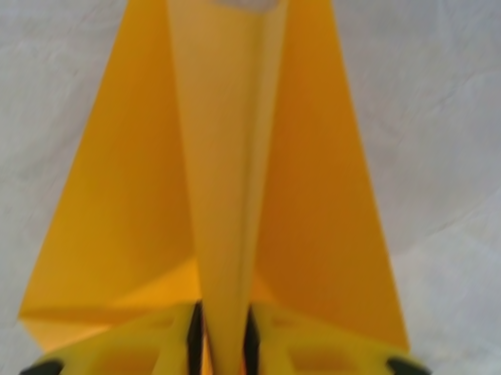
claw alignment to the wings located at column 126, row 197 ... 27 mm left; 20 mm up
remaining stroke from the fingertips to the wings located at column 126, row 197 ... 26 mm
